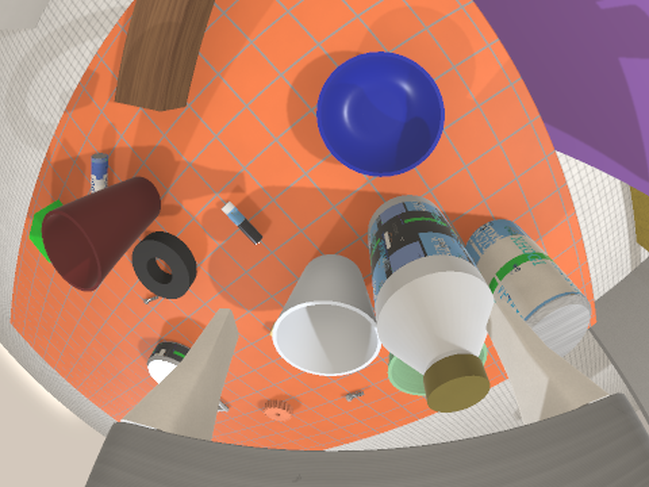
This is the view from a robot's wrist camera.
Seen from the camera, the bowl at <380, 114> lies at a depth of 213 mm.
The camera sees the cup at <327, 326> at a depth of 277 mm.
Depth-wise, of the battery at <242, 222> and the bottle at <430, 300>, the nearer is the bottle.
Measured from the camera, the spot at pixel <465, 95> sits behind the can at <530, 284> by 35 mm.
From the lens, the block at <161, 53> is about 167 mm away.
